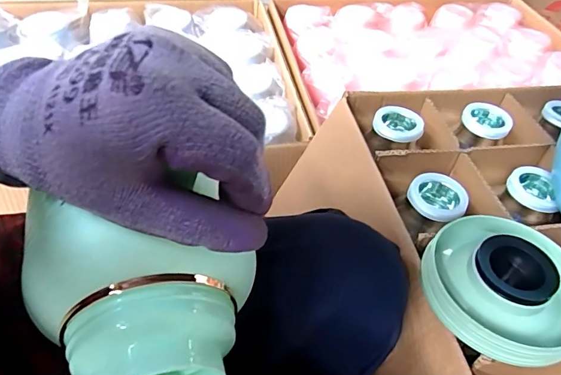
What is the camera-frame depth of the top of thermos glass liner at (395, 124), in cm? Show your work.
Opposite edges: (371, 124), (425, 124)
Real span across the view ≈ 6.6 cm
Span in the image = 425 - 371 = 54 px
Focal length ≈ 430 px
Depth = focal length * real span / span in the image = 430 * 6.6 / 54 = 52.6 cm
